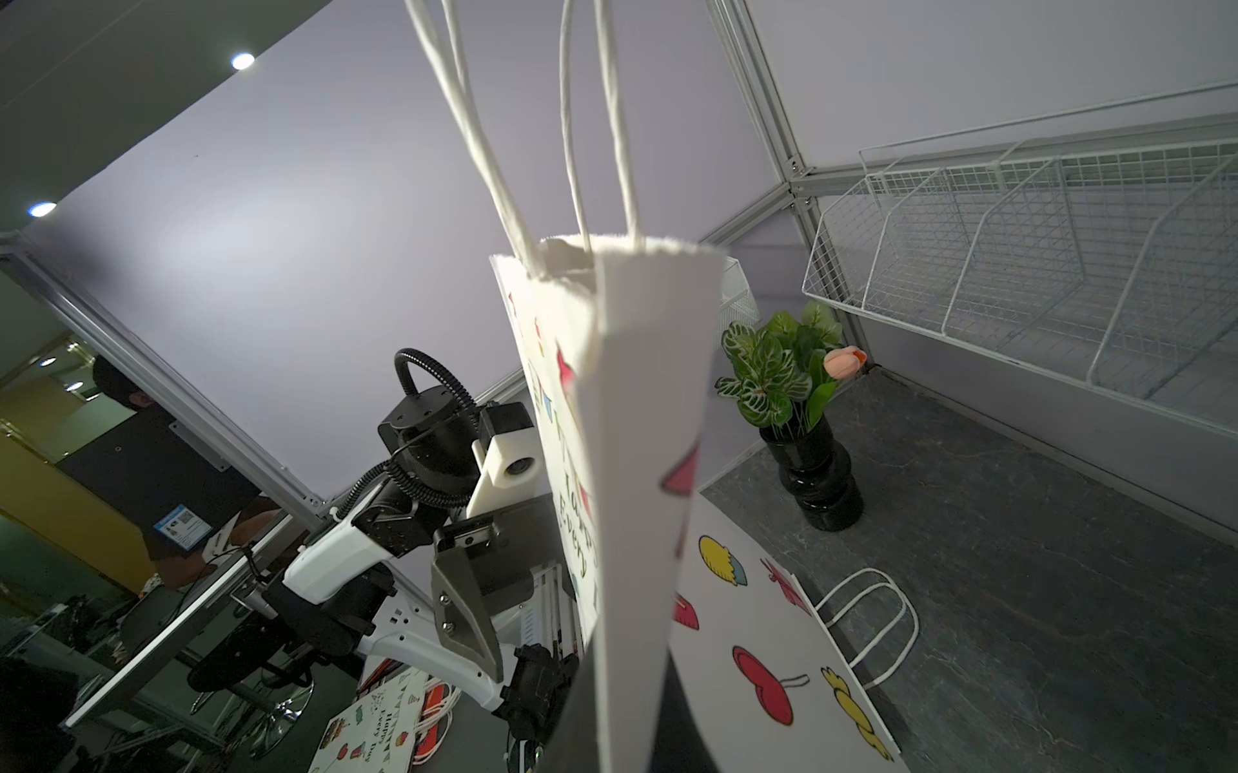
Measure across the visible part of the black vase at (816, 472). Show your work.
Real span ≈ 9.9 cm
Edge pixels: (784, 486), (850, 458)
Apparent span = √((850 − 784)² + (486 − 458)²) = 72 px
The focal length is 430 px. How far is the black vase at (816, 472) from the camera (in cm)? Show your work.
Depth = focal length × real span ÷ apparent span = 430 × 9.9 ÷ 72 = 59.1 cm
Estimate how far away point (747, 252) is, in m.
0.794
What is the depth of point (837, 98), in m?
0.578
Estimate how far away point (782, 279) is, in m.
0.825
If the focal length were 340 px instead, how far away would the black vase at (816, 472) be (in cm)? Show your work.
Depth = focal length × real span ÷ apparent span = 340 × 9.9 ÷ 72 = 46.8 cm
